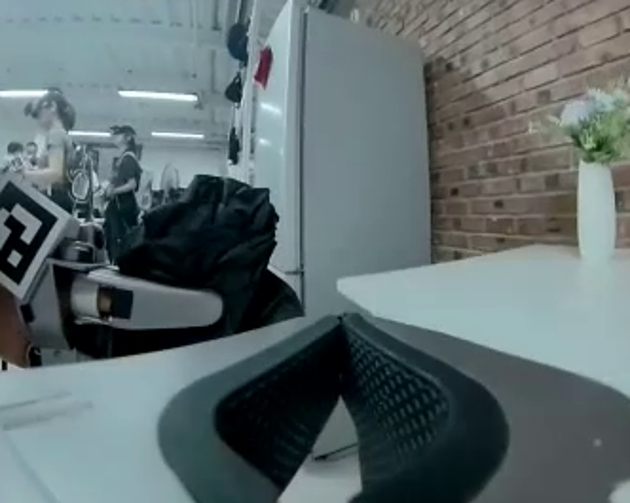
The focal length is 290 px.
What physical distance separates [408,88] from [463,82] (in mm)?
197

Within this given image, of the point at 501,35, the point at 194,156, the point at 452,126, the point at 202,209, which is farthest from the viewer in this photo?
the point at 194,156

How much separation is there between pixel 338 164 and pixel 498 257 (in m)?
0.493

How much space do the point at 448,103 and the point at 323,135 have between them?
0.503 m

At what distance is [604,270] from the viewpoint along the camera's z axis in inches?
13.52

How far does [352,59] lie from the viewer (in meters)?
0.766

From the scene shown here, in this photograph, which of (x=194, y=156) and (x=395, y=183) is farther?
(x=194, y=156)

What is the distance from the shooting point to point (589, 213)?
38.7 centimetres

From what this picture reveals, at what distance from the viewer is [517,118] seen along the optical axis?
24.85 inches

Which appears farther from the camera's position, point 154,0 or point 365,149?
point 154,0

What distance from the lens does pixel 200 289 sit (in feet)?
0.714

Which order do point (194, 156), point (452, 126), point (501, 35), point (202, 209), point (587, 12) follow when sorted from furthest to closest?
point (194, 156), point (452, 126), point (501, 35), point (587, 12), point (202, 209)

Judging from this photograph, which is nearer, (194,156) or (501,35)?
(501,35)

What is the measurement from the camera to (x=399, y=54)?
825 millimetres

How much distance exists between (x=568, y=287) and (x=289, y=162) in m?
0.676

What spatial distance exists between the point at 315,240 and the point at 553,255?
1.931ft

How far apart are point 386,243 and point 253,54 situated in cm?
103.3

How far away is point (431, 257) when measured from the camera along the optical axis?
1075 millimetres

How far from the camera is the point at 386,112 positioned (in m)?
0.837

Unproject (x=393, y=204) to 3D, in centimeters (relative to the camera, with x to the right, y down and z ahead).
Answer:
(25.2, -14.7, 88.9)

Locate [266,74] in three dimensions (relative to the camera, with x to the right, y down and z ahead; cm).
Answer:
(-18.5, -60.8, 88.0)

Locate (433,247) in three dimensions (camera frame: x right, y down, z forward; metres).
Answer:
(0.452, -0.003, 1.053)

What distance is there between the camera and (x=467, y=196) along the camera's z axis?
2.833ft
